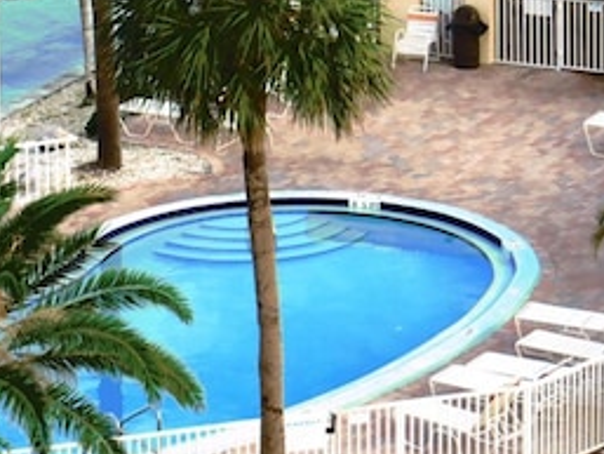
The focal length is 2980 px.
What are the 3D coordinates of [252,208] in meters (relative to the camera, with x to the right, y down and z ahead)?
(-0.44, -0.17, 26.61)

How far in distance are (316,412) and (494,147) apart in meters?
9.63

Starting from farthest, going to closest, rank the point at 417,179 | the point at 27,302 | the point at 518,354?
the point at 417,179
the point at 518,354
the point at 27,302

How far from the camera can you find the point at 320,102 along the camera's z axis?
84.6 ft

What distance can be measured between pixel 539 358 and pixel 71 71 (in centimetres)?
1891

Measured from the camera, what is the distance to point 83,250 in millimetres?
27013

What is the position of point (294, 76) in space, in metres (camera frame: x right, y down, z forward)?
(-0.06, -1.30, 25.73)

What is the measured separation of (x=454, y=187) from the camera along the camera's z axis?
38.3 metres

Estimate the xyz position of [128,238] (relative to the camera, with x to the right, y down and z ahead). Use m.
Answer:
(-2.18, 0.15, 37.28)

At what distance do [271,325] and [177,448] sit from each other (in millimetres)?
2579

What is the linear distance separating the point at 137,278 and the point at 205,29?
8.46 ft

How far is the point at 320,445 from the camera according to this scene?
29294 millimetres

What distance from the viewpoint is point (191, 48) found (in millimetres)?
25746

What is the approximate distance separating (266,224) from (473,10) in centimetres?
1590

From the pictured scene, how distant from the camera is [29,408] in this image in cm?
2559

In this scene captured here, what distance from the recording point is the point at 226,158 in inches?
1565

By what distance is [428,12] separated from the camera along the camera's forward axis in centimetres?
4244

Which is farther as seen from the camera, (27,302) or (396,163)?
(396,163)

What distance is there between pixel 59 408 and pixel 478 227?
11.8 meters

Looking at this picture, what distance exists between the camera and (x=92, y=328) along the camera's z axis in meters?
26.2

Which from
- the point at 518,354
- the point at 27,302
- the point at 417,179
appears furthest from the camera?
the point at 417,179

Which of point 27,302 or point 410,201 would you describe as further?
point 410,201
